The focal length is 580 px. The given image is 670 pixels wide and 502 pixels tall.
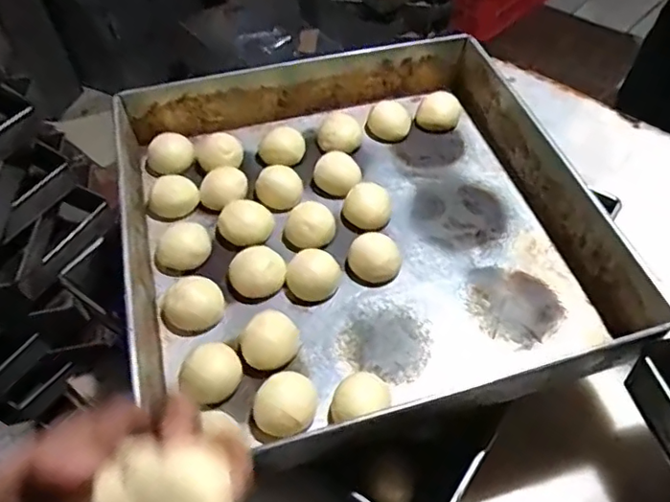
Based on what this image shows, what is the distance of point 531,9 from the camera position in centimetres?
237.7

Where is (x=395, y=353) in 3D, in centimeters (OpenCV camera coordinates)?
(5.3, 8.9, 50.2)

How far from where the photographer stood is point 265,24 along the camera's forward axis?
90.11 inches

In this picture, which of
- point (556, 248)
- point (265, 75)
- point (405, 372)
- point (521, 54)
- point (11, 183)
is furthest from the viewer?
point (521, 54)

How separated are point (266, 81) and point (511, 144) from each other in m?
0.281

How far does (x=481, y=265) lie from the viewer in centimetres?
55.5

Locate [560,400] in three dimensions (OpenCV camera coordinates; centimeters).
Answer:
(20.8, 13.8, 52.6)

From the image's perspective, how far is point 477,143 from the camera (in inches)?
25.81

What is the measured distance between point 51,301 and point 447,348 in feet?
3.008

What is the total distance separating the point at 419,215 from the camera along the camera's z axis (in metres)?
0.598

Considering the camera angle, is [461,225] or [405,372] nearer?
[405,372]

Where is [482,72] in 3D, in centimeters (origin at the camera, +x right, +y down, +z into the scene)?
(16.8, -20.3, 65.4)

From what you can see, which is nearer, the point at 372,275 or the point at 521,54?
the point at 372,275

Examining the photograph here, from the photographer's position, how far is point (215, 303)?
0.536 m

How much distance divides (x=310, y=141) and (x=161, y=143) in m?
0.162

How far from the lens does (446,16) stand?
223.0 centimetres

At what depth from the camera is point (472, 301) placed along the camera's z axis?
0.530 meters

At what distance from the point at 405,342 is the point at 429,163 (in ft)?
0.756

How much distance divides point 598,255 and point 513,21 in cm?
218.1

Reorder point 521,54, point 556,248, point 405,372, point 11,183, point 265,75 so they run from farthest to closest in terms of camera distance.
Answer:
point 521,54
point 11,183
point 265,75
point 556,248
point 405,372

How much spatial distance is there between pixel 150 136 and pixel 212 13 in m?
1.691

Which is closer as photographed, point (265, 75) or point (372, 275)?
point (372, 275)

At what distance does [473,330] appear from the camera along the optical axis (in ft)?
1.692
